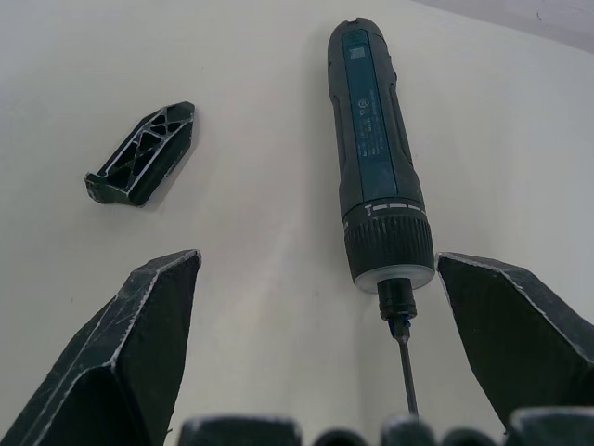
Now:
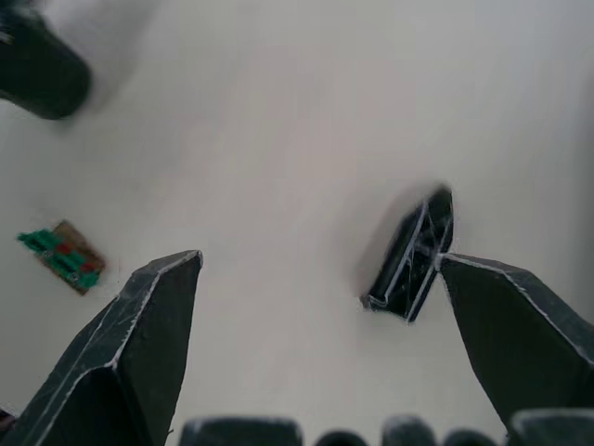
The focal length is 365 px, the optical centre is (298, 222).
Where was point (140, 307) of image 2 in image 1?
on the gripper
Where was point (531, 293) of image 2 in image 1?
on the gripper
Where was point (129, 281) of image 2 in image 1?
on the gripper
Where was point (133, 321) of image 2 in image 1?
on the gripper
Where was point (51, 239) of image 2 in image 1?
out of view
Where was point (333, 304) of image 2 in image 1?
[50, 189]
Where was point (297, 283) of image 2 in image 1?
[9, 173]
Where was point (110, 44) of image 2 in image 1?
out of view
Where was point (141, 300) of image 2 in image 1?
on the gripper
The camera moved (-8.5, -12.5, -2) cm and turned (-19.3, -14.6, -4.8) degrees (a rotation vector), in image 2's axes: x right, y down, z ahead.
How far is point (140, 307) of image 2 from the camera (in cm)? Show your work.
Same point in image 1: it moves with the camera, so can't triangulate
Depth by eye ≈ 6.7 cm
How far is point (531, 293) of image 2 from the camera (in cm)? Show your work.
Same point in image 1: it moves with the camera, so can't triangulate
Depth by eye ≈ 7.1 cm
